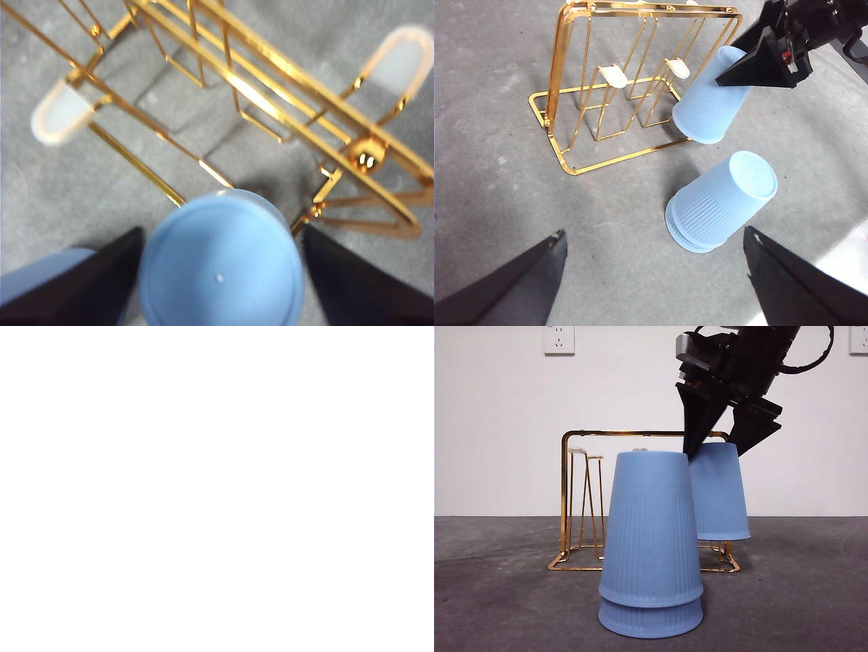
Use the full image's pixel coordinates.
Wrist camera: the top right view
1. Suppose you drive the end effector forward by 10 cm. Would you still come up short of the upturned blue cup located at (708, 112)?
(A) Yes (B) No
A
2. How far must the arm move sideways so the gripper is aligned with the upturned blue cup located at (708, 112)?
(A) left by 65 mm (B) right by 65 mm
B
